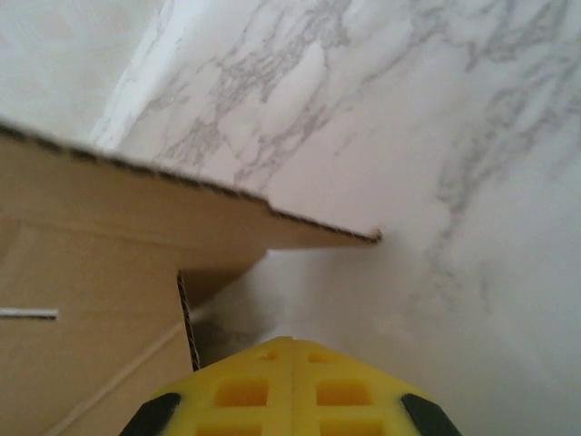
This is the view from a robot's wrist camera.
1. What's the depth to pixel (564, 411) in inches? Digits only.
2.6
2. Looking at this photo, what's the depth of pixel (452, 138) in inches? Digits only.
3.6
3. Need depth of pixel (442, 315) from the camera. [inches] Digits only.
3.3
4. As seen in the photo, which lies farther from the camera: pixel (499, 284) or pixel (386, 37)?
pixel (386, 37)
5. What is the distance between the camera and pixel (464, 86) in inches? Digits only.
3.6
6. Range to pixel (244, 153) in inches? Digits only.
6.0
